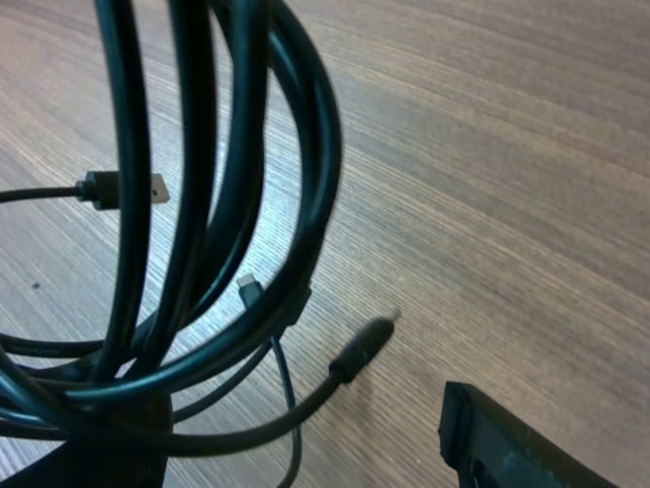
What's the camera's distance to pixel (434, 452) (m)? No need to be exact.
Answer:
0.21m.
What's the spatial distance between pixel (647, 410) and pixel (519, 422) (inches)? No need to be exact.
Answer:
Roughly 7in in a straight line.
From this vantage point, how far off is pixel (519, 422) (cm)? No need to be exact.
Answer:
Roughly 8cm from the viewpoint.
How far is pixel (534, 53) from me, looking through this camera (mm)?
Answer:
About 304mm.
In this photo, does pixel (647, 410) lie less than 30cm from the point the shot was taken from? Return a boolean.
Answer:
true
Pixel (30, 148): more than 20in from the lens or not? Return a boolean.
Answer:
false
